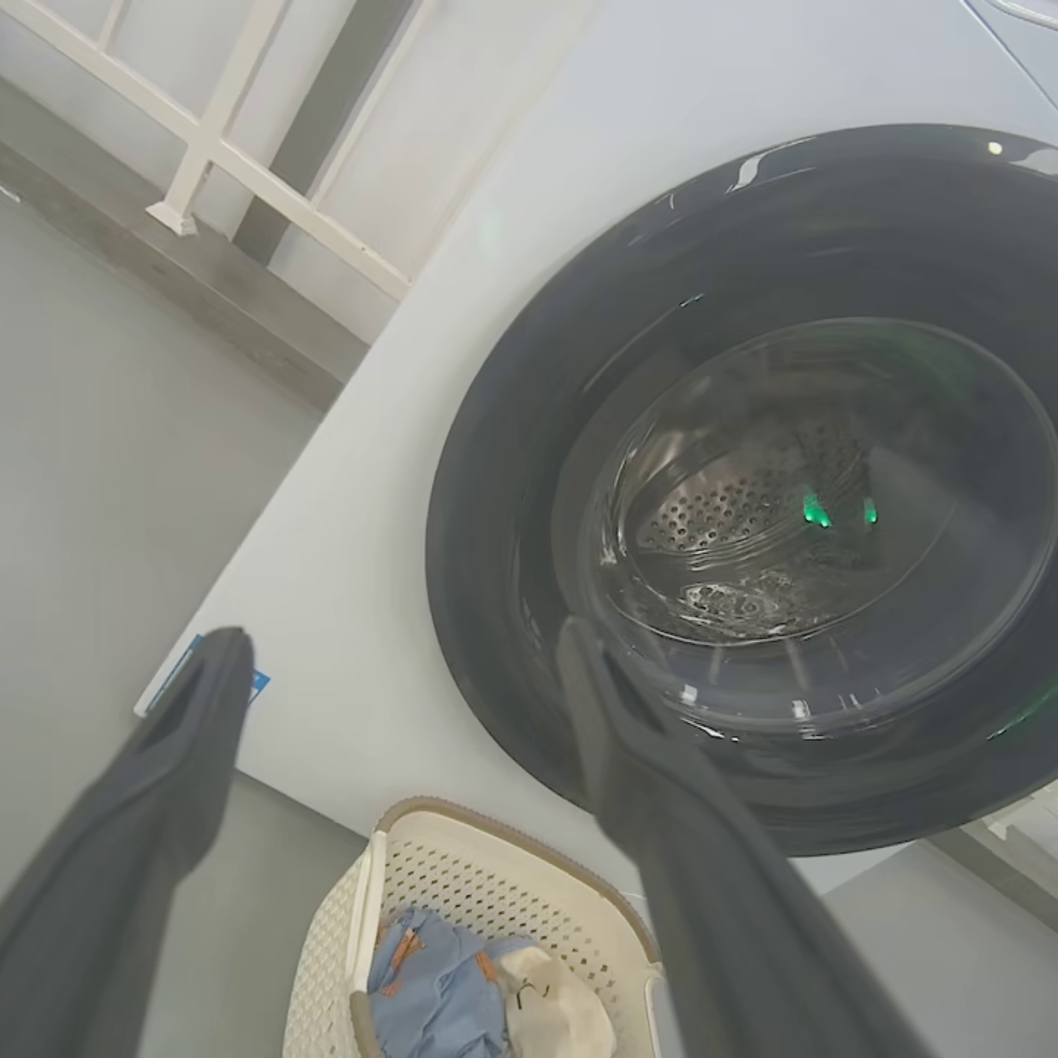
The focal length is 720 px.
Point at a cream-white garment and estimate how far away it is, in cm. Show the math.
Location: (554, 1008)
Edges: (506, 1011), (597, 997)
Size in the image = √((597 - 506)² + (1011 - 997)²) = 92 px
True size ≈ 6.9 cm
Depth = focal length · true size / size in the image = 720 · 6.9 / 92 = 54.0 cm
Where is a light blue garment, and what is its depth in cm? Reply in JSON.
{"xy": [437, 1004], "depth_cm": 48.8}
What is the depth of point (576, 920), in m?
0.600
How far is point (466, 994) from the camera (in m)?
0.505
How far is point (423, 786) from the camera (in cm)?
58.2
